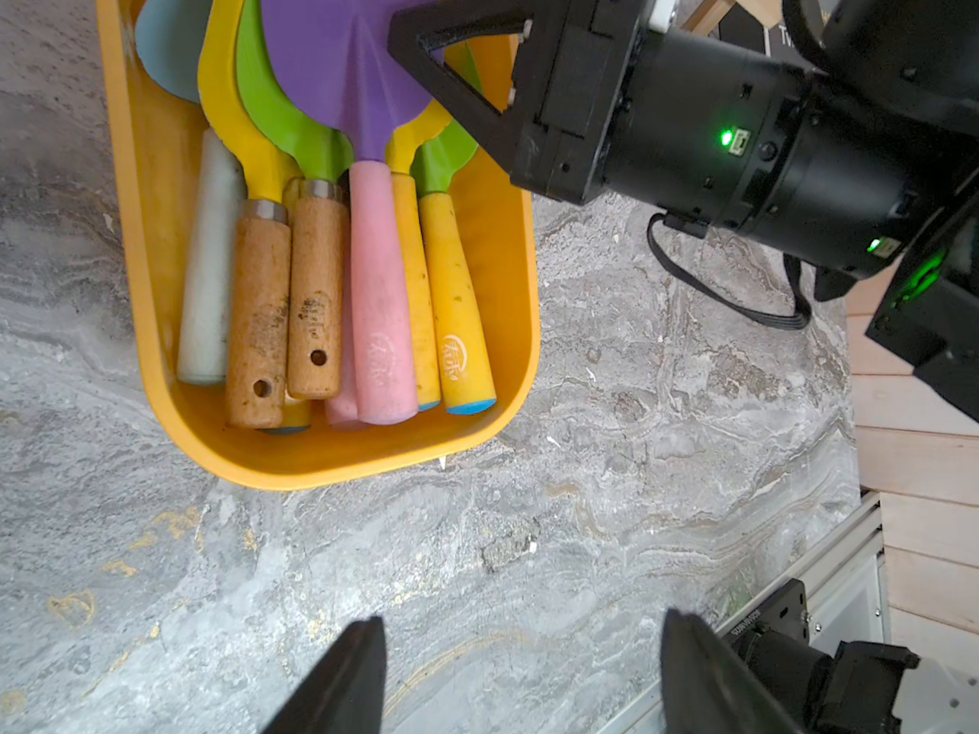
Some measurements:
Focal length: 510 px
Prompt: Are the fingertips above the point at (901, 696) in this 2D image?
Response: yes

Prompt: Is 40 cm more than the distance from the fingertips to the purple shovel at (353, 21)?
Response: yes

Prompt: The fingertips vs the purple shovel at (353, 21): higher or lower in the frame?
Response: lower

